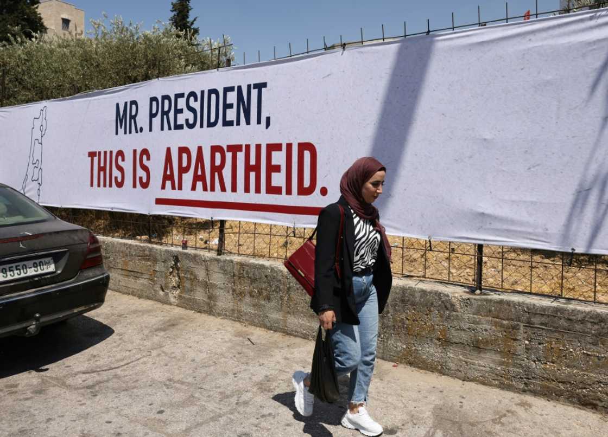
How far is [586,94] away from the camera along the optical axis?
340cm

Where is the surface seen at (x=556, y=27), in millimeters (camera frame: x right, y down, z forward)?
(1724, -1308, 3492)

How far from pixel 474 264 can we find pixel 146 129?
411 centimetres

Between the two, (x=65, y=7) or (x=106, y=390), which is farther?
(x=65, y=7)

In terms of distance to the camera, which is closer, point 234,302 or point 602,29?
point 602,29

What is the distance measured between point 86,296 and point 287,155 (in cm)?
223

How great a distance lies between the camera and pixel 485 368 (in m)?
3.82

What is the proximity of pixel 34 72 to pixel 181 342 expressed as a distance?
9791 millimetres

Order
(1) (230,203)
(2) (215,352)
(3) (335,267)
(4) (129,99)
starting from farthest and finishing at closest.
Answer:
1. (4) (129,99)
2. (1) (230,203)
3. (2) (215,352)
4. (3) (335,267)

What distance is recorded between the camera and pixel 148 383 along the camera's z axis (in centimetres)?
393

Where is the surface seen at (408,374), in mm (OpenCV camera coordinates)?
(824, 1235, 4027)

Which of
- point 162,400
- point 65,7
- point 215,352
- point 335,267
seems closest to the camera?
point 335,267

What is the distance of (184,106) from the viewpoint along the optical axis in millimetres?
5789

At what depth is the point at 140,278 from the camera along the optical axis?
6.23 metres

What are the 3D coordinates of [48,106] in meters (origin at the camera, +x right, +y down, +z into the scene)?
(-3.88, -1.70, 7.75)

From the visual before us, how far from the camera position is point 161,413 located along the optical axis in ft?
11.3

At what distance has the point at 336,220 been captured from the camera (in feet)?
9.59

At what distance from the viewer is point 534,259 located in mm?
5637

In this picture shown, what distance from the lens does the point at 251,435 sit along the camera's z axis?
3.14 metres

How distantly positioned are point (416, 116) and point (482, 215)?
95cm

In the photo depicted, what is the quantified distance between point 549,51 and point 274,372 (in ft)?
10.3

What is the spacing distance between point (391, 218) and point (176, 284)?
2.83m

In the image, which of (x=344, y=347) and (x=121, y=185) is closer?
(x=344, y=347)
